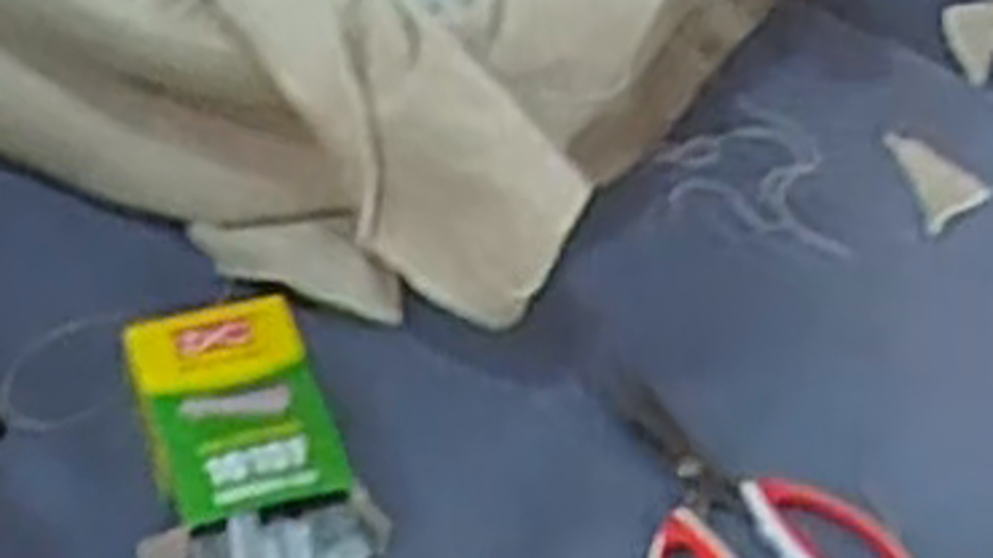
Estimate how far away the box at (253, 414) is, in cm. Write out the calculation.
Edge pixels: (209, 306), (265, 515)
Actual size ≈ 9.6 cm
Size in pixels = sqrt((265 - 209)^2 + (515 - 306)^2) = 216 px
Focal length ≈ 1850 px
Distance from the camera = focal length * actual size / size in pixels = 1850 * 9.6 / 216 = 82.2 cm
